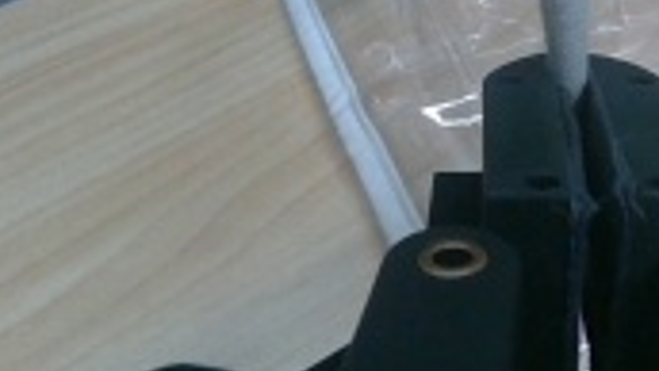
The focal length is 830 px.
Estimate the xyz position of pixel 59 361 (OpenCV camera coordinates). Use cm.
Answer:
(-6.9, 4.5, 24.1)

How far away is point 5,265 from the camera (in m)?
0.259

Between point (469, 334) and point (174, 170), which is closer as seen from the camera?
point (469, 334)

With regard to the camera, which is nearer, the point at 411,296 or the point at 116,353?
the point at 411,296

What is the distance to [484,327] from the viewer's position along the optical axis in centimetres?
6.5

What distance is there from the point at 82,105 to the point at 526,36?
145 mm

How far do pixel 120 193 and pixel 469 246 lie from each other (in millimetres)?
203

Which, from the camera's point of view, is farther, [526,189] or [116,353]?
[116,353]

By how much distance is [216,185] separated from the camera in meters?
0.260

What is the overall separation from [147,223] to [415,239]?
190 millimetres

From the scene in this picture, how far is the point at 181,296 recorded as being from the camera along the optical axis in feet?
0.799

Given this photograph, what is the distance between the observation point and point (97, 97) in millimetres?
286

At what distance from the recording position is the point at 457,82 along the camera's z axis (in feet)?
0.862

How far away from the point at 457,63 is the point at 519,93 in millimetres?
170

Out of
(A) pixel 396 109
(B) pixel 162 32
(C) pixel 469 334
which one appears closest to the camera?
(C) pixel 469 334

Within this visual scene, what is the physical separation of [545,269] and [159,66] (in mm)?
227

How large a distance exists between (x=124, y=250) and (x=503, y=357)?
0.205 m

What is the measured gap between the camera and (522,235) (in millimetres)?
79

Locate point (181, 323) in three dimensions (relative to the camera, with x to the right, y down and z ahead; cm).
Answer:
(-3.8, 3.6, 23.9)

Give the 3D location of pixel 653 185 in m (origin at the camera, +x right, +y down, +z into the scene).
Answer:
(0.032, 0.000, 0.078)

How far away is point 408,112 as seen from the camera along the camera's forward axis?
260mm

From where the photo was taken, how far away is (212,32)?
29.2cm

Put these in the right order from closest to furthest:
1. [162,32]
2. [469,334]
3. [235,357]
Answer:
[469,334], [235,357], [162,32]
